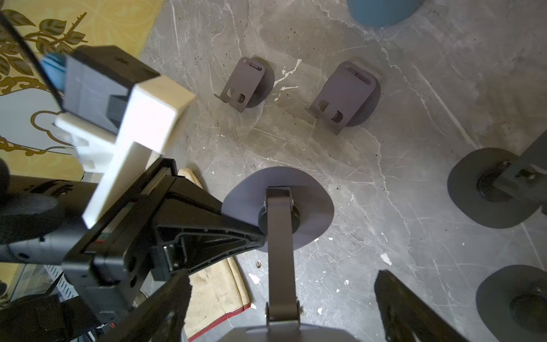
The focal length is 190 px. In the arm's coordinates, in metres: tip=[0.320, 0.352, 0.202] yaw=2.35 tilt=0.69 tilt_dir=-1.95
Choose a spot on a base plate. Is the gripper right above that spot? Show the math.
Base plate: pixel (504, 214)
Where the gripper would land: (280, 281)
Gap right in the picture: about 0.204 m
Gap up in the picture: about 0.027 m
Picture right, in the arm's axes = (cos(yaw), sin(yaw)) = (cos(2.35), sin(2.35)) = (-0.703, 0.711)
Picture up, in the arm's axes = (-sin(yaw), cos(yaw)) = (-0.711, -0.703)
Move = gap right * picture right + gap up * picture up = 0.204 * (-0.703, 0.711) + 0.027 * (-0.711, -0.703) = (-0.163, 0.126) m
Goal = tip + move = (0.320, 0.352) + (-0.163, 0.126) = (0.157, 0.478) m
Distance to move = sqrt((-0.163)^2 + 0.126^2) = 0.206 m
Lined up (within 0.02 m)? 0.206 >= 0.02, so no
